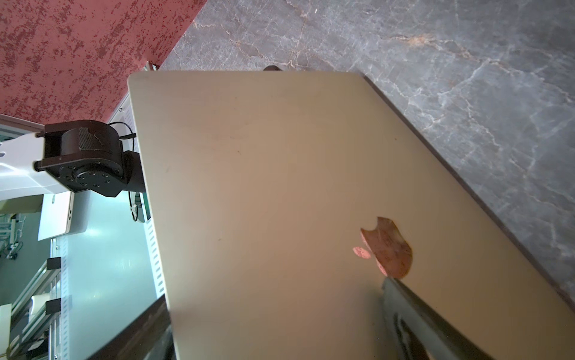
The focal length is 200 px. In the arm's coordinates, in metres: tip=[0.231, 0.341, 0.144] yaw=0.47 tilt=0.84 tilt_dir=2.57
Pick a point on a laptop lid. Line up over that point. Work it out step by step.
Laptop lid: at (280, 187)
Where the gripper would land: (348, 258)
Offset right in the picture ~ -0.006 m
Offset up in the picture ~ 0.049 m
Picture right, in the arm's axes = (cos(yaw), sin(yaw)) = (cos(0.47), sin(0.47)) = (0.892, 0.453)
Picture up, in the arm's axes = (-sin(yaw), cos(yaw)) = (-0.453, 0.892)
Move = offset right * picture right + offset up * picture up = -0.006 * (0.892, 0.453) + 0.049 * (-0.453, 0.892) = (-0.028, 0.041) m
Target = tip + move = (0.231, 0.341) + (-0.028, 0.041) = (0.203, 0.382) m
Distance to move = sqrt((-0.028)**2 + 0.041**2) = 0.050 m
Lined up to begin with (within 0.02 m)? 0.050 >= 0.02, so no
